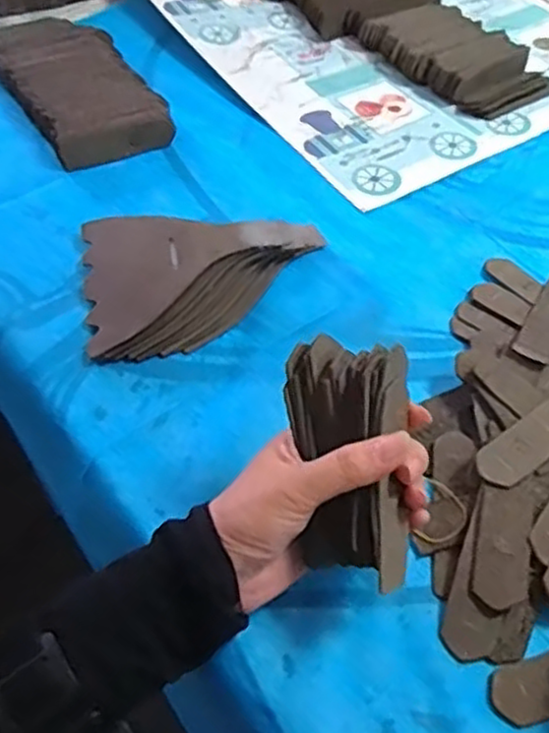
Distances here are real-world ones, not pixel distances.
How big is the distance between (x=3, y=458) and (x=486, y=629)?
91.6cm

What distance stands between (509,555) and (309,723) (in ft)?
0.42

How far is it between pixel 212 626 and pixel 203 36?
1.873 ft

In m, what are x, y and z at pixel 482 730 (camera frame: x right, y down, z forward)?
(0.095, 0.165, 0.335)

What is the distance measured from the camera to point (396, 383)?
0.34 m

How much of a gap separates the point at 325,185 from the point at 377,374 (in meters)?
0.29

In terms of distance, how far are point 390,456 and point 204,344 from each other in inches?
7.41

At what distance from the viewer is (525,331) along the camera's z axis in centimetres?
46.7

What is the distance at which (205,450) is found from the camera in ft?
1.40

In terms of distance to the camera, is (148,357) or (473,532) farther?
(148,357)

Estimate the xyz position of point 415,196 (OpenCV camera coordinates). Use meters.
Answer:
(0.113, -0.136, 0.570)

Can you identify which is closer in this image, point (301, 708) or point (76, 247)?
point (301, 708)

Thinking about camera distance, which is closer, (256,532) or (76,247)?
(256,532)

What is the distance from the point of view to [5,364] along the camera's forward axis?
47.9 cm

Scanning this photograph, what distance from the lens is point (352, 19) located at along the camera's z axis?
70.5 cm

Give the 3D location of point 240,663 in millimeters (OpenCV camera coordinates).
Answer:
(-17, 144, 356)

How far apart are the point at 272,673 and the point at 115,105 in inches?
18.09

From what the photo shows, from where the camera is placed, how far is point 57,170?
57.7 cm

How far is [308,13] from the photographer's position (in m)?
0.72

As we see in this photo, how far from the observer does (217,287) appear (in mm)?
478

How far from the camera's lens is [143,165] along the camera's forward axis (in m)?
0.59

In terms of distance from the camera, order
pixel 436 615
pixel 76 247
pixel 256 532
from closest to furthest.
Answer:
pixel 256 532 → pixel 436 615 → pixel 76 247

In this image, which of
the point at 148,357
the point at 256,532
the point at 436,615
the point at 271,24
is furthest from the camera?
the point at 271,24
